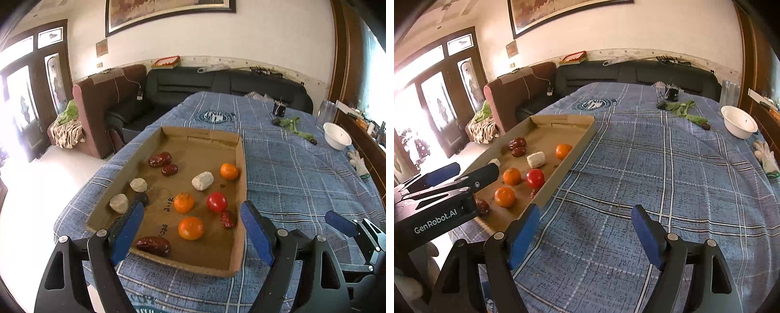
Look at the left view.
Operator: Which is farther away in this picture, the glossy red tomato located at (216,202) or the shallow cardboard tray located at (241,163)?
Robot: shallow cardboard tray
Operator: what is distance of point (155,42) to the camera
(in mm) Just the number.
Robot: 1362
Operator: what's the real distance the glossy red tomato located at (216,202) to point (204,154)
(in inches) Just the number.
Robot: 5.8
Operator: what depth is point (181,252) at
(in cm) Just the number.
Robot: 16.7
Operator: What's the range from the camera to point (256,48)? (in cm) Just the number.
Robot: 109.6
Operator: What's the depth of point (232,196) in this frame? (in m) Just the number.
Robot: 0.240
